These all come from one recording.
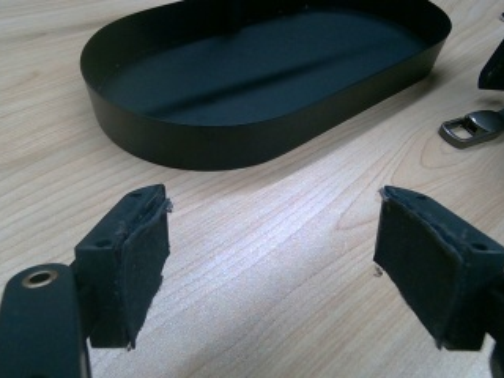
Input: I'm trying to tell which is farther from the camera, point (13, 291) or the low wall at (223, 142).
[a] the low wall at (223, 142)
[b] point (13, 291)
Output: [a] the low wall at (223, 142)
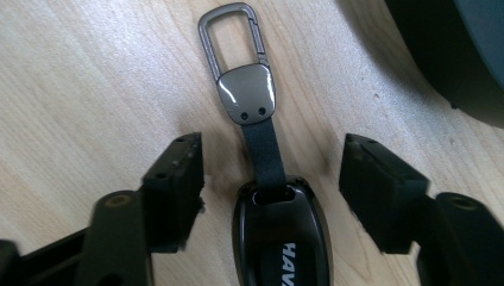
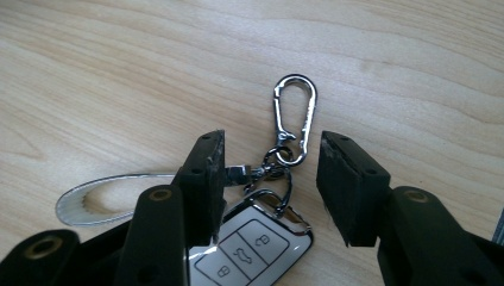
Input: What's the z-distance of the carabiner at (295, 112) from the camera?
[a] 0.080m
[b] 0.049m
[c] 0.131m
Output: [c] 0.131m
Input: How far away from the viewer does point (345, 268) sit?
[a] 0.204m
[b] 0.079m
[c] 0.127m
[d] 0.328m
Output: [c] 0.127m
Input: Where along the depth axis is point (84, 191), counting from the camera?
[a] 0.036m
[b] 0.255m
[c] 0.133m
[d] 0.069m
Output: [c] 0.133m
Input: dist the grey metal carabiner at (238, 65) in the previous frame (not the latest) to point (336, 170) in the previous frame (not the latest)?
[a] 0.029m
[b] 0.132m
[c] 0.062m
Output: [c] 0.062m
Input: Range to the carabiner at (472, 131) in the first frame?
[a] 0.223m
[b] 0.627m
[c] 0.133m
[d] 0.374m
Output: [a] 0.223m
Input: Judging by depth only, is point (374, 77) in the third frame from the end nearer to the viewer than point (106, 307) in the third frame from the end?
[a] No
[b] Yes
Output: [a] No
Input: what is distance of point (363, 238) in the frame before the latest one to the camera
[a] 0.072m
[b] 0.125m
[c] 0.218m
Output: [b] 0.125m
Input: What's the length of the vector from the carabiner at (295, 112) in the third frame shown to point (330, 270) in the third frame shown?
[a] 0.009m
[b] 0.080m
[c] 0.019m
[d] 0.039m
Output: [b] 0.080m
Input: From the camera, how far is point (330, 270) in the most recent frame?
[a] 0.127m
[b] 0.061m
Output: [a] 0.127m
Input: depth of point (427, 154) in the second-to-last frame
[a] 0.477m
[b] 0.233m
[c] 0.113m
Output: [c] 0.113m
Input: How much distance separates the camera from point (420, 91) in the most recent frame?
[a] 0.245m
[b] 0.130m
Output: [b] 0.130m
